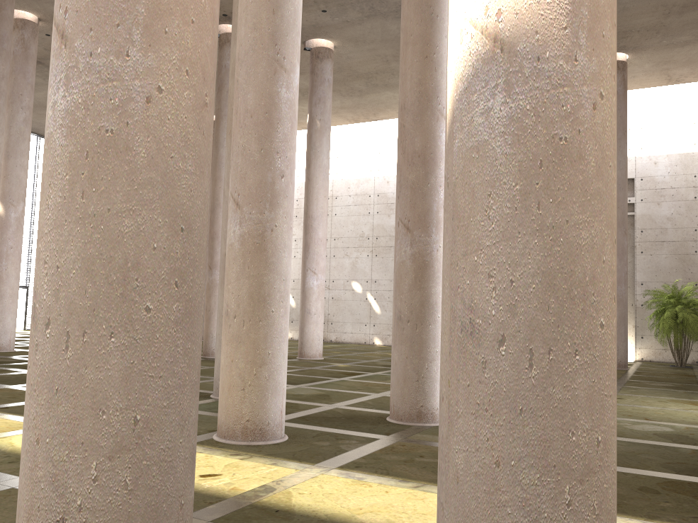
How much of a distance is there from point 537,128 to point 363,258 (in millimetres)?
28107

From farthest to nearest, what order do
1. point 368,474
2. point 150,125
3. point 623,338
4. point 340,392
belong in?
point 623,338, point 340,392, point 368,474, point 150,125

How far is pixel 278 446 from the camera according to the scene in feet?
23.1

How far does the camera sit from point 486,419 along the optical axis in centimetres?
267

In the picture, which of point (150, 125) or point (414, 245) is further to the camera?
point (414, 245)

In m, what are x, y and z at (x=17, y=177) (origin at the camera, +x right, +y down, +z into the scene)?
(-10.15, -2.58, 19.15)

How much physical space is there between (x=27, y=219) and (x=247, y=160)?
3012 centimetres

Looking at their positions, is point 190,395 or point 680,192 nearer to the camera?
point 190,395

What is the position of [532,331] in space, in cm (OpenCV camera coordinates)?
(76, 29, 262)

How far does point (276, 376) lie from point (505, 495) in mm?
4970

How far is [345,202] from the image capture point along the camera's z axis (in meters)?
31.5

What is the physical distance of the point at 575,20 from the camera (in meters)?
2.73

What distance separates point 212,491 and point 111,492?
2.73m

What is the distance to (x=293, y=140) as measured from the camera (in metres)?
7.66

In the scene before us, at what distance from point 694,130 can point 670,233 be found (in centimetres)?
411

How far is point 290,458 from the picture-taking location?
6.53 metres

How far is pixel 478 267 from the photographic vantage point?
2.75 meters

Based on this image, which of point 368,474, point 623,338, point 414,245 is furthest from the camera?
point 623,338

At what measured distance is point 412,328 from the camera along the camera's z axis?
887cm

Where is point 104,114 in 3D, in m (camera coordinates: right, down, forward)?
(-1.09, -0.66, 2.79)

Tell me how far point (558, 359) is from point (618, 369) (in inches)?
767

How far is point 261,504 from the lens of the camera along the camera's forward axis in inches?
195

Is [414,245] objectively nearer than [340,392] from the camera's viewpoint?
Yes
